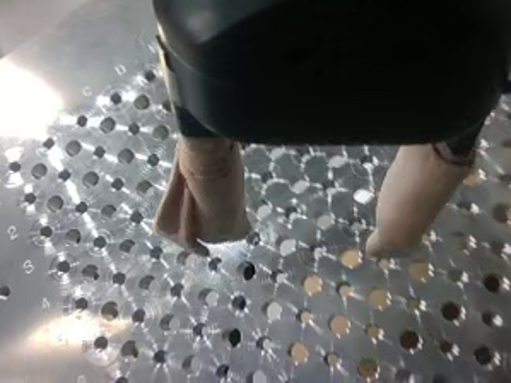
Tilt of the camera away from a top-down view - 20 degrees
